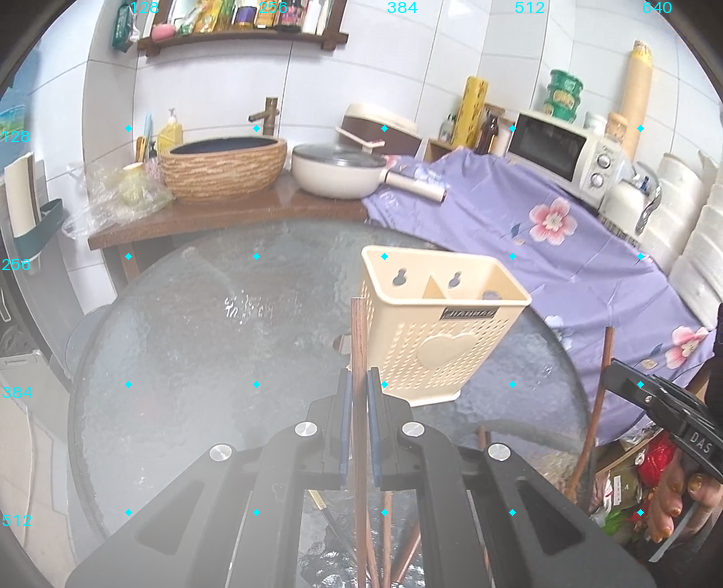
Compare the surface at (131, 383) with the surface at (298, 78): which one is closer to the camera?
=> The surface at (131, 383), I think.
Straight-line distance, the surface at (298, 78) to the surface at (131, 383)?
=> About 1079 mm apart.
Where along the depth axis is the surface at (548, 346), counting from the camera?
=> Estimated at 416 mm.
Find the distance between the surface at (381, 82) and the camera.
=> The surface at (381, 82) sits about 877 mm away.
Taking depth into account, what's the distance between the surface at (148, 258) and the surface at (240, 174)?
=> I get 370 mm.
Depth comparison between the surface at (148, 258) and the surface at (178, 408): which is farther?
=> That's the surface at (148, 258).
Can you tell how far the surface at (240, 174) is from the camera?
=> About 584 mm from the camera.
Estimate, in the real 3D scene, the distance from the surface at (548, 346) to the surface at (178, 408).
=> The distance is about 566 mm.
